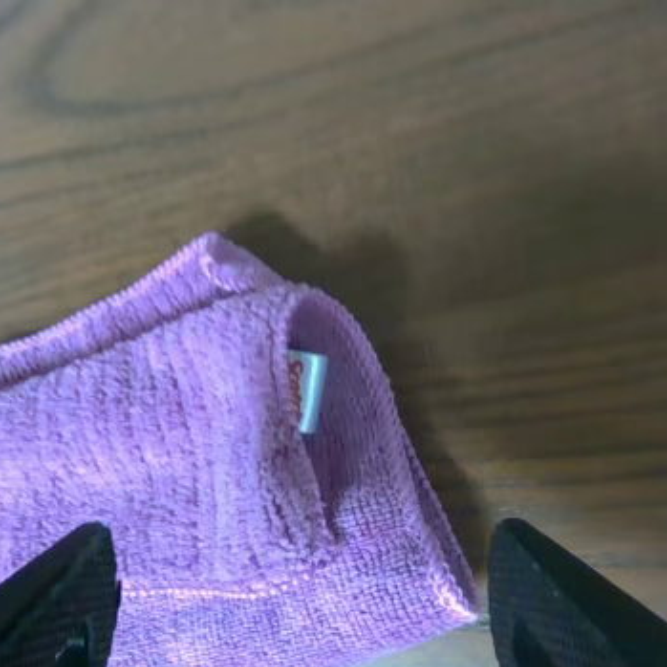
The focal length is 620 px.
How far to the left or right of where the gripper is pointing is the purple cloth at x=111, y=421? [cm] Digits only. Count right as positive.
-4.9
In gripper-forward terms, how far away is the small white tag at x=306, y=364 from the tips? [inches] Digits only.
2.3
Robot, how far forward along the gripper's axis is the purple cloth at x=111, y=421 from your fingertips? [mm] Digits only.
68
